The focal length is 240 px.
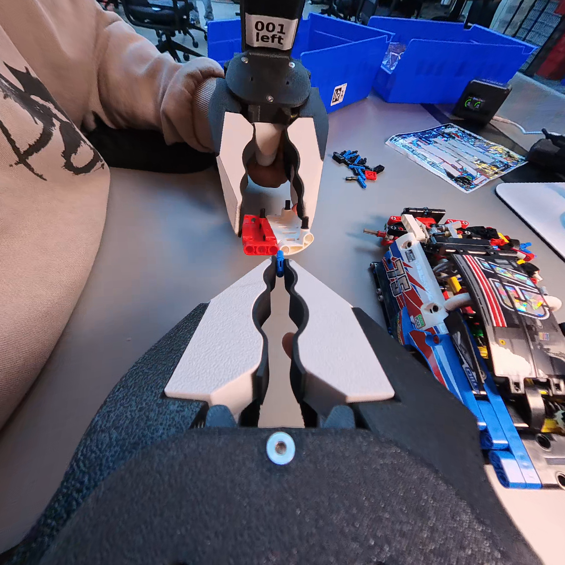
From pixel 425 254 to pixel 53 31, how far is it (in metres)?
0.43

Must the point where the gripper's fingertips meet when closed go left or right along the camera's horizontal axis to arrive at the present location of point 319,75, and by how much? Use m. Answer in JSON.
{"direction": "right", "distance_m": 0.060}

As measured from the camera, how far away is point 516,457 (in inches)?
4.75

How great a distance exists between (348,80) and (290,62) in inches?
12.77

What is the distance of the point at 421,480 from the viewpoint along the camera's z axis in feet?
0.15

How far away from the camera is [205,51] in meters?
2.75

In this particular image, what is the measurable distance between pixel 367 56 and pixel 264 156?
39.6 cm

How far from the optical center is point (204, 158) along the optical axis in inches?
12.79

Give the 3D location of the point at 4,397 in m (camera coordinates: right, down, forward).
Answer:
(-0.172, 0.071, 0.146)

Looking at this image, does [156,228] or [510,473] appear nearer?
[510,473]

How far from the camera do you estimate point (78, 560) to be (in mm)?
37

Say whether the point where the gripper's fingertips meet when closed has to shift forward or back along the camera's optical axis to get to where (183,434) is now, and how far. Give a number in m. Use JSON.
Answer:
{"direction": "back", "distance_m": 0.101}

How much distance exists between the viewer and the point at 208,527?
40mm

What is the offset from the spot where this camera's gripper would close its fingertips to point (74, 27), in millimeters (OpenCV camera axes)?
(-232, -271, 113)

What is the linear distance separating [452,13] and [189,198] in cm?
362.3

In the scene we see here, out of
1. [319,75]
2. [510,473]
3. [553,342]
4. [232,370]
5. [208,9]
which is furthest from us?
[208,9]

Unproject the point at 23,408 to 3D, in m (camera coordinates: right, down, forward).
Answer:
(-0.174, 0.084, 0.159)

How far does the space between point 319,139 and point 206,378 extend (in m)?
0.21

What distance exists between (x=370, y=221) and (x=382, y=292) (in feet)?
0.36

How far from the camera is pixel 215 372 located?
2.73 inches

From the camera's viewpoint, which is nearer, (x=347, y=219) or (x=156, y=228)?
(x=156, y=228)

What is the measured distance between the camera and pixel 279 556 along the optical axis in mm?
37

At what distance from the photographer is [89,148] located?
0.839ft

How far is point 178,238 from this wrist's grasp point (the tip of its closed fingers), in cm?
15.5

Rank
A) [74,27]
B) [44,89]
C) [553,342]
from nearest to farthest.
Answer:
[553,342], [44,89], [74,27]

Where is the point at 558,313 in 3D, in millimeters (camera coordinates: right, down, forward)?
(269, 31, 231)

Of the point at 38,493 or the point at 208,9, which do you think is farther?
the point at 208,9
